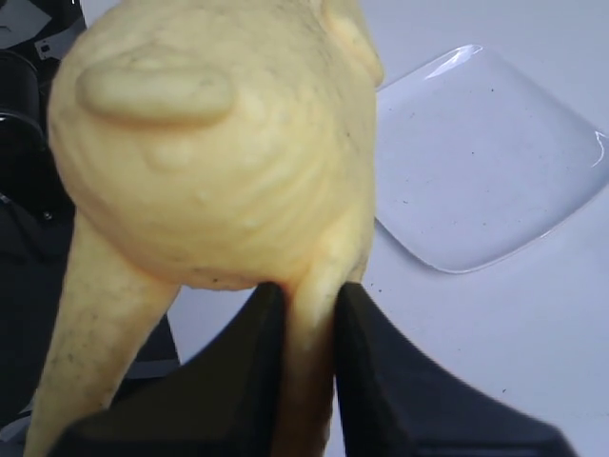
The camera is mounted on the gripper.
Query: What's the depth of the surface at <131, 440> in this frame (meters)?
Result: 0.051
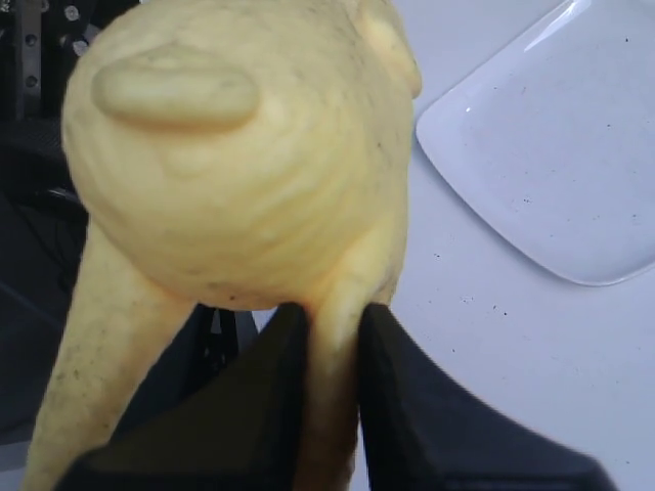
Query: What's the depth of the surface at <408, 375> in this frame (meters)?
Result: 0.083
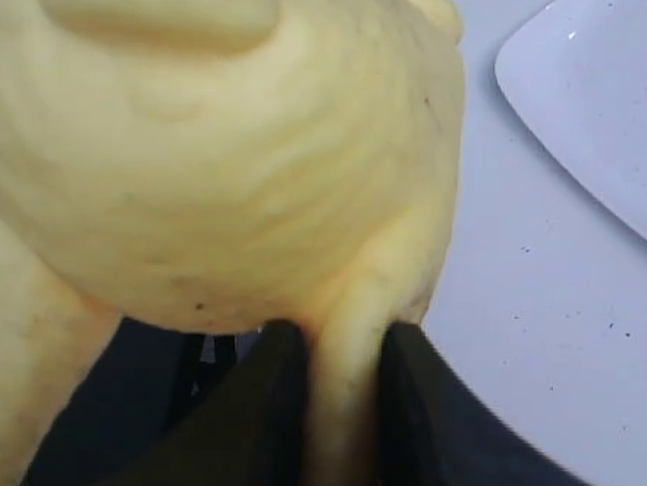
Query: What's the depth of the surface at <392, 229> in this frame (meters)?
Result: 0.113
